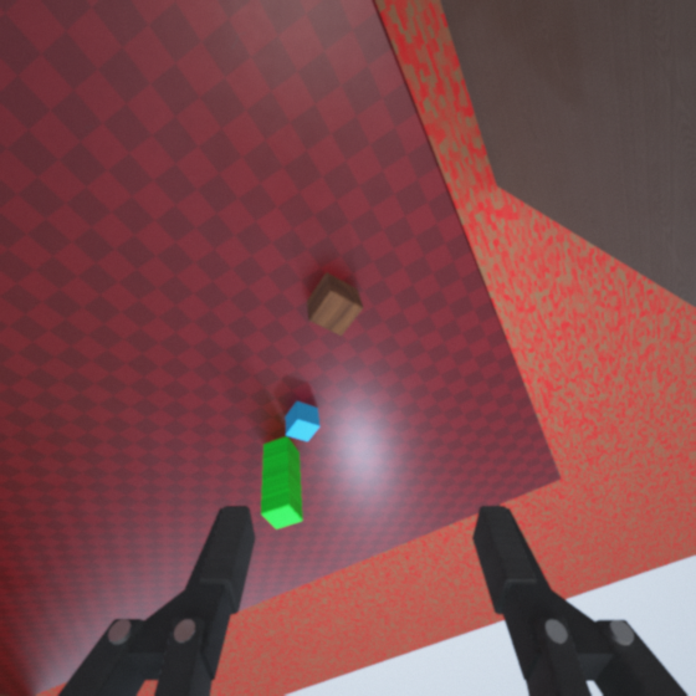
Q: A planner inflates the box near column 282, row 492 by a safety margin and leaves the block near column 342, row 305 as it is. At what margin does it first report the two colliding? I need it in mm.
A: 148
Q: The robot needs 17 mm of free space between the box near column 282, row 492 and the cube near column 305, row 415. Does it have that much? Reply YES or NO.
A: YES
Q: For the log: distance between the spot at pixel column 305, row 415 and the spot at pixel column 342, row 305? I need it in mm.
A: 128
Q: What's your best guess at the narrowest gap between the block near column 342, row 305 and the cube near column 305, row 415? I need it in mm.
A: 99
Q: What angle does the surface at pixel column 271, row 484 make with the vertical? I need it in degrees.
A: 0
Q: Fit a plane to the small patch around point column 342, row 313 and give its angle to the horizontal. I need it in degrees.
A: 0
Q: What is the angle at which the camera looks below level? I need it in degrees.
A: 52
